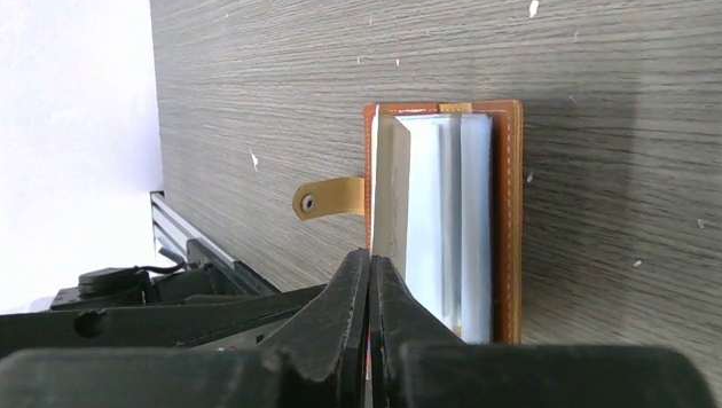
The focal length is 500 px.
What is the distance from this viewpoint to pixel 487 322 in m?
0.16

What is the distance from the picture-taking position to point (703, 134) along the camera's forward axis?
137mm

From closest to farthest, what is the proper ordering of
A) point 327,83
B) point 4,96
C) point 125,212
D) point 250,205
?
point 327,83, point 250,205, point 4,96, point 125,212

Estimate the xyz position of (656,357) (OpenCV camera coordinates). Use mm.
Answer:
(20, 10, 33)

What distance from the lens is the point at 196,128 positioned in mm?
530

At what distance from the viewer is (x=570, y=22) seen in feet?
0.55

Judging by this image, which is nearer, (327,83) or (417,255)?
(417,255)

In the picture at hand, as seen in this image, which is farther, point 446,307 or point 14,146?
point 14,146

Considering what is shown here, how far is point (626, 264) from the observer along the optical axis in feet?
0.53

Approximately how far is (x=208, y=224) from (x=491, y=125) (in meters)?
0.44

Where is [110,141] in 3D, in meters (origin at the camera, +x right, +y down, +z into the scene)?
(-0.344, -0.086, 0.691)

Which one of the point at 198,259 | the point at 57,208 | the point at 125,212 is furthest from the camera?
the point at 125,212

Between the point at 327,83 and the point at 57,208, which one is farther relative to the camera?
the point at 57,208

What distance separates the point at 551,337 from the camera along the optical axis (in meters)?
0.19

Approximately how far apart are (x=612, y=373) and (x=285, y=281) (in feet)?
1.21

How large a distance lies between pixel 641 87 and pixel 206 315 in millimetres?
151

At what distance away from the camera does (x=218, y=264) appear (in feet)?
1.64

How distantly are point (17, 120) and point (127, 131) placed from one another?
0.412 ft

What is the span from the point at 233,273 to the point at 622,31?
40.1cm

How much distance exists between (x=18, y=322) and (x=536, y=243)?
0.553ft

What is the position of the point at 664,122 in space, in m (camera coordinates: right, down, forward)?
(0.091, -0.025, 0.145)

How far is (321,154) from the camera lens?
12.48 inches

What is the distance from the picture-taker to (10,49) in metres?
0.61
